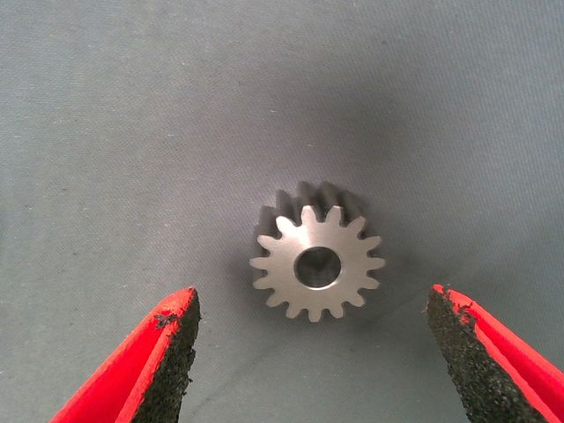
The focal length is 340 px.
(1) How much distance lies between point (387, 399) and point (234, 406), point to point, in inches? Round it. Leave out the unit.
Solution: 3
(2) How far is point (49, 404) located from the gear at pixel (316, 262), in inches? Round it. Leave out the unit. Not visible? Then just say NOT_FOUND.
Solution: 6
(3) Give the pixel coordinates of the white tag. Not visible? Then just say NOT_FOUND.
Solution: NOT_FOUND
